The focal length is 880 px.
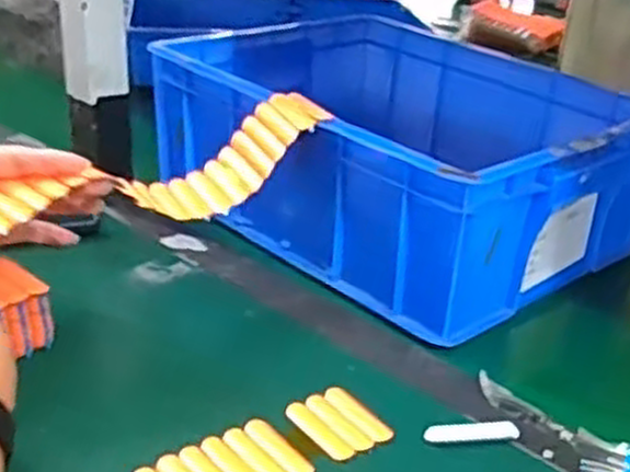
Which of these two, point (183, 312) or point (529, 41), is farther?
point (529, 41)

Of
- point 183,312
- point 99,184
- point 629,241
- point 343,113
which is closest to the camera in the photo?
point 99,184

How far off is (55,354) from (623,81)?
83.8 centimetres

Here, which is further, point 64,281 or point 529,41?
point 529,41

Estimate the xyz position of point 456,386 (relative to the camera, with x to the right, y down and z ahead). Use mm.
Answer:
(101, 107, 615)

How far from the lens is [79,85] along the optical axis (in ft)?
2.667

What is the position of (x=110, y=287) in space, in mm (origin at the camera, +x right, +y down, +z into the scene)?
(-162, 42, 711)

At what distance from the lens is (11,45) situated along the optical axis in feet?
5.084

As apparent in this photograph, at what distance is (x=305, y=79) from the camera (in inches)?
39.59

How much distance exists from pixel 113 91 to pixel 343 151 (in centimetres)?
25.9

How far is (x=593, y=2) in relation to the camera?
98.5 cm

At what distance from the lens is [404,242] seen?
2.161 feet

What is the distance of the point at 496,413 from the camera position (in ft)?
1.918

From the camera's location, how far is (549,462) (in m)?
0.544

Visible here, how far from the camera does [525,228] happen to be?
0.672 meters

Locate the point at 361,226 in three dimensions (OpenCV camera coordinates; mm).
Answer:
(37, -7, 698)

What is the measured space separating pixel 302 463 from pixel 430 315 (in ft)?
0.578

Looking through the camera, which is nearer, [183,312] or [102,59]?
[183,312]

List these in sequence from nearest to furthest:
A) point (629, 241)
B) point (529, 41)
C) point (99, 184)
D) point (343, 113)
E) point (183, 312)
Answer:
point (99, 184), point (183, 312), point (629, 241), point (343, 113), point (529, 41)

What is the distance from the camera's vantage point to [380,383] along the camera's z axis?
61.2cm

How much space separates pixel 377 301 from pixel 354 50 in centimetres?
41.3

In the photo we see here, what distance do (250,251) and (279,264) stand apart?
0.111 feet
